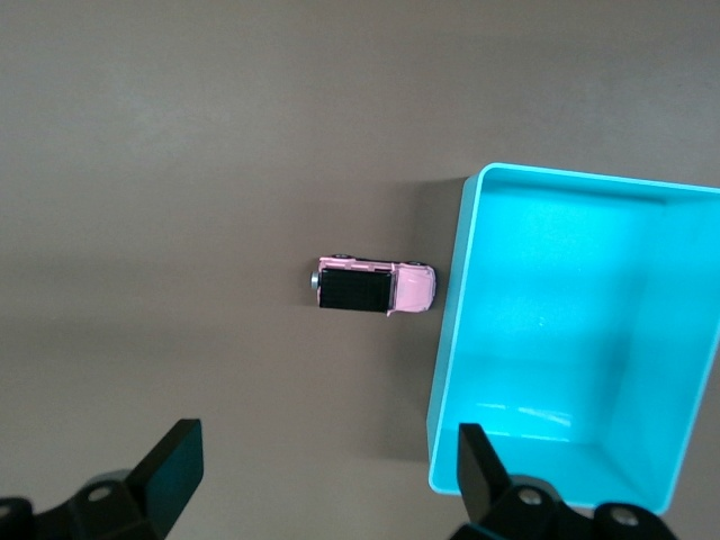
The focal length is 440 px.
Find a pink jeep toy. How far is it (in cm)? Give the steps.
Position in the image: (349, 281)
Edge pixels: (311, 279), (434, 292)
Apparent span = √((434 - 311)² + (292 - 279)²) = 124 px
Real span ≈ 13.0 cm
Distance = focal length · real span / apparent span = 440 · 13.0 / 124 = 46.1 cm
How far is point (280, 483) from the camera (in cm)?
54.7
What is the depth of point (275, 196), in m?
0.467
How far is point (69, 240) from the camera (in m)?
0.481
